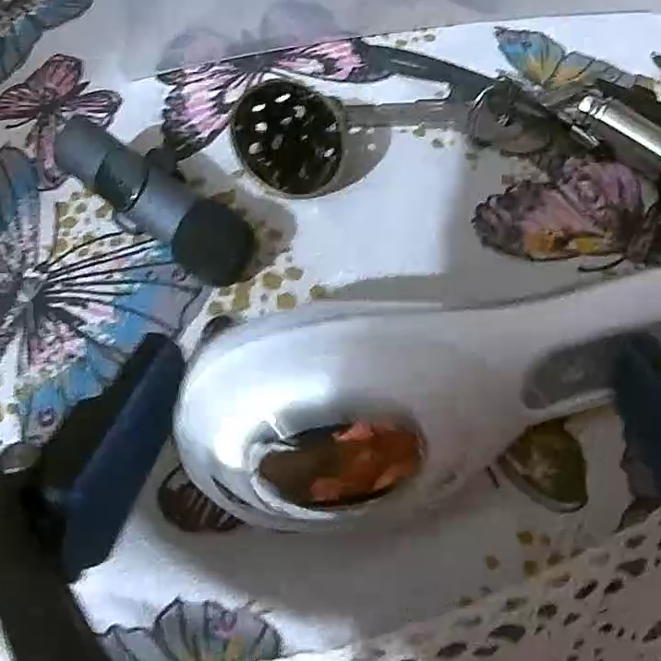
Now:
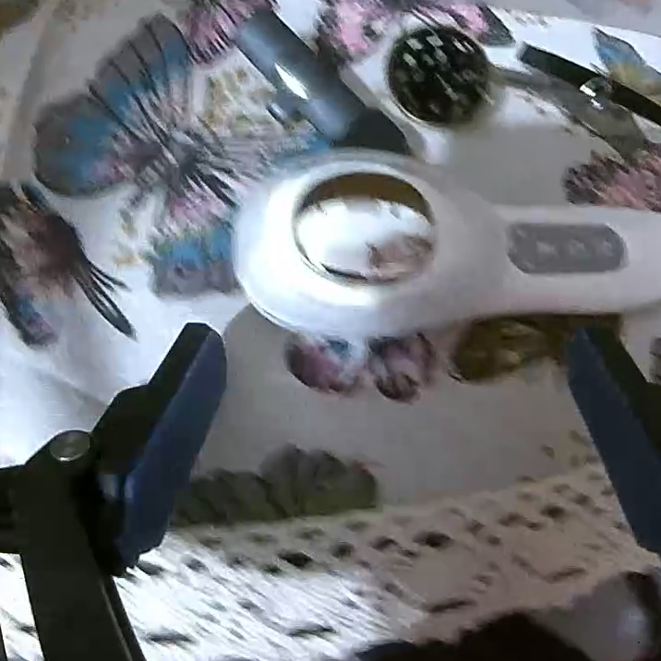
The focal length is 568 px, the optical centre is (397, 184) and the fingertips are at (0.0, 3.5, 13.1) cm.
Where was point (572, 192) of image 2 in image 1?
[484, 231]
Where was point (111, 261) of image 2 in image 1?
out of view
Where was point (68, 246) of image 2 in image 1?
out of view
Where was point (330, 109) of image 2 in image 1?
[164, 208]
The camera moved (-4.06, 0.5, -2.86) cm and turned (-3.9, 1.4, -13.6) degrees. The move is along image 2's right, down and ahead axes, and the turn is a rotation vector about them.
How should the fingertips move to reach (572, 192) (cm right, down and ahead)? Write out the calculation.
Same point in image 1: (484, 231)
Lens distortion: small
Without the rotation = (484, 231) rotated by (3.9, -1.4, 13.6) degrees = (461, 210)
Shift in x = 461 - 572 = -111 px
Pixels from centre = 461 - 397 = 64 px
Depth = (focal length * move right - pixels from centre * move ahead) / shift = (568 * (-4.06) - 64 * (-2.86)) / (-111) = (-2306.08 - (-183.04)) / (-111) = -2123.04 / (-111) = 19.1 cm
Right of the camera: about 6.1 cm
Down from the camera: about 0.3 cm
From the fingertips = (right, down, depth) - fingertips = (6.1, 0.3, 19.1) - (0.0, 3.5, 13.1) = (6.1, -3.2, 6.0) cm
Would closing now pinch that exact spot? no
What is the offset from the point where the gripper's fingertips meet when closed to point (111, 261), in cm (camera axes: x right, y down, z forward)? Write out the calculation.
Same point in image 1: out of view, so can't triangulate
Estimated depth: about 13.0 cm
Right of the camera: about -7.3 cm
Down from the camera: about 2.0 cm
From the fingertips = (right, down, depth) - fingertips = (-7.3, 2.0, 13.0) - (0.0, 3.5, 13.1) = (-7.3, -1.5, -0.1) cm
Would closing now pinch that exact spot? no
